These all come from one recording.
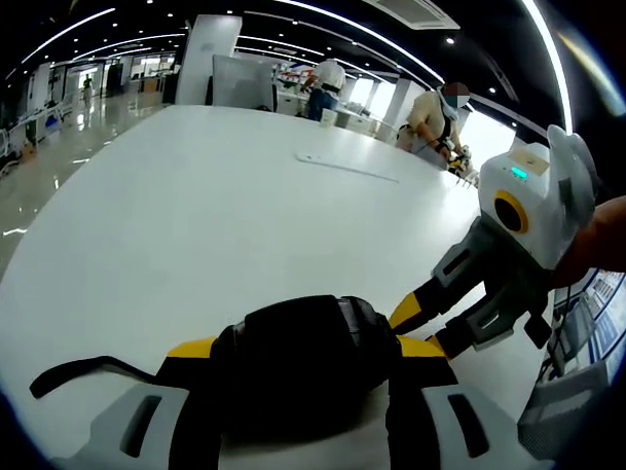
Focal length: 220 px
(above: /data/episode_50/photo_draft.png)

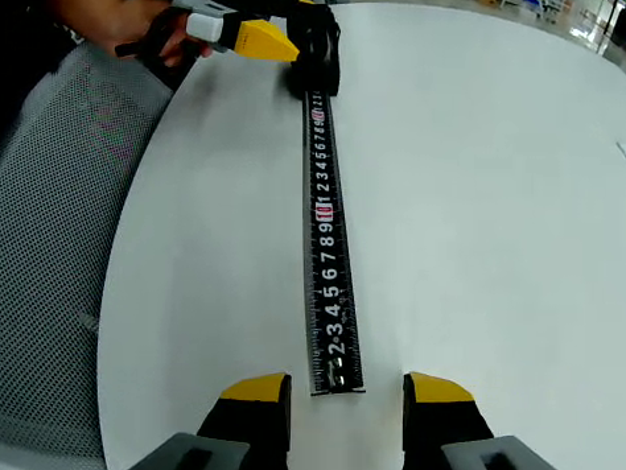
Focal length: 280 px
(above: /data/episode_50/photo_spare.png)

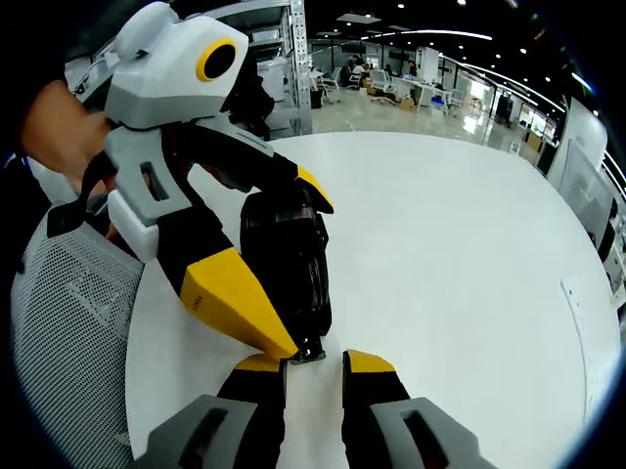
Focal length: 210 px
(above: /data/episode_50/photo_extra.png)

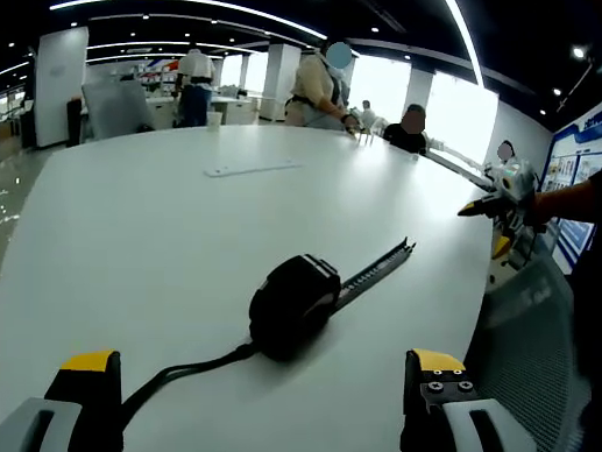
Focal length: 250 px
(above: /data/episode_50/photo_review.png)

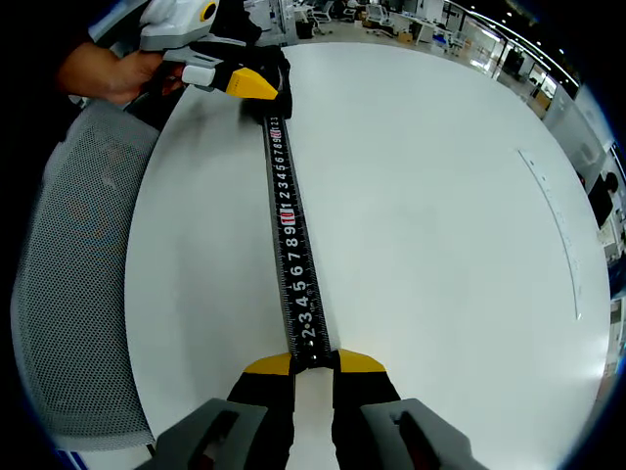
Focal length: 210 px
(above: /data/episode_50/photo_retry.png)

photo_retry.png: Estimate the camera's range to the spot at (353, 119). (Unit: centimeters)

Its depth is about 18.6 centimeters.

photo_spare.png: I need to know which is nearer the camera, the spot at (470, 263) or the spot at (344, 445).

The spot at (344, 445) is closer to the camera.

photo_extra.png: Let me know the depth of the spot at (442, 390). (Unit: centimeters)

Looks like 10.7 centimeters.

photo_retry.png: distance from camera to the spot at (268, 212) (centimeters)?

It's about 15.8 centimeters away.

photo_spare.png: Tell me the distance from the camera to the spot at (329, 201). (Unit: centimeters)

Approximately 17.0 centimeters.

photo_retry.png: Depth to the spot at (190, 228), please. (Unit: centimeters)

15.9 centimeters from the camera.

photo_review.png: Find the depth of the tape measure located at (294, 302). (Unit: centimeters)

18.1 centimeters, roughly.

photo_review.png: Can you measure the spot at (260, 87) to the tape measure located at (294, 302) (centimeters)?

It comes to 637.7 centimeters.

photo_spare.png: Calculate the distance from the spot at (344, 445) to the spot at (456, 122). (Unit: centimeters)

Just about 24.9 centimeters.

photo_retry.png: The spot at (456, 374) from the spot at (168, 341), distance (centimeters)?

Roughly 23.7 centimeters in a straight line.

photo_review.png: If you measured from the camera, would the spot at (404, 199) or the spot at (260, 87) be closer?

The spot at (404, 199) is closer to the camera.

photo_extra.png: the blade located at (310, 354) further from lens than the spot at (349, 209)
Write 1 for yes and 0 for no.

0

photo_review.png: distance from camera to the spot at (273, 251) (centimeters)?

Somewhere near 35.4 centimeters.

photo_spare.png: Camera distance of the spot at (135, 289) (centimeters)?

Looks like 17.7 centimeters.

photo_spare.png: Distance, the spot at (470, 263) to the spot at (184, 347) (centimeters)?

18.5 centimeters or so.

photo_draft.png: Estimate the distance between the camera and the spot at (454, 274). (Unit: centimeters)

Looks like 13.4 centimeters.

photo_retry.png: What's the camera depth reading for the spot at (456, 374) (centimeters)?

Depth: 11.0 centimeters.

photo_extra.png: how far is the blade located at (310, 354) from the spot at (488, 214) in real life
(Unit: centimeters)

Somewhere around 28.9 centimeters.

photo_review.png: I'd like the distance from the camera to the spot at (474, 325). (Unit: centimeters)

Looks like 30.2 centimeters.

